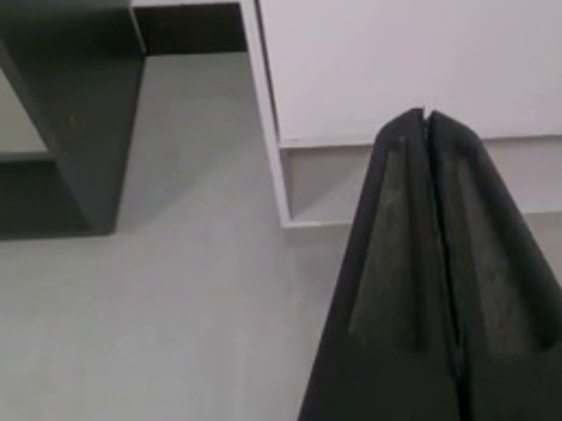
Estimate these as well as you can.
the spot at pixel (554, 35) to the spot at pixel (5, 126) dist (centimeters): 31
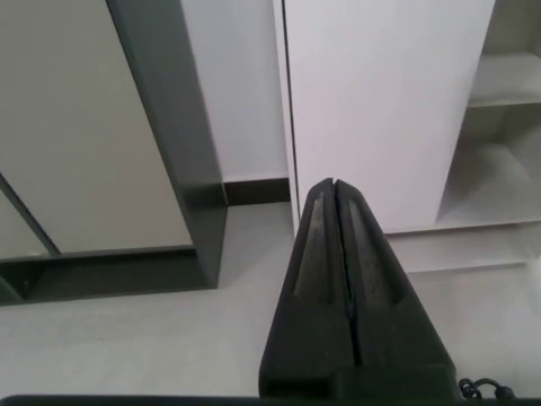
the spot at pixel (493, 68) to the spot at pixel (204, 71) dist (centimeters): 39
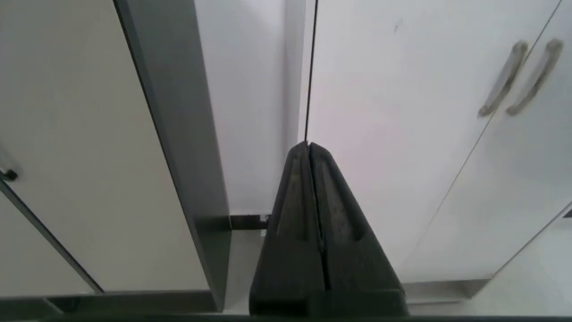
the spot at pixel (185, 132) to the spot at pixel (534, 88) dist (centimeters): 33
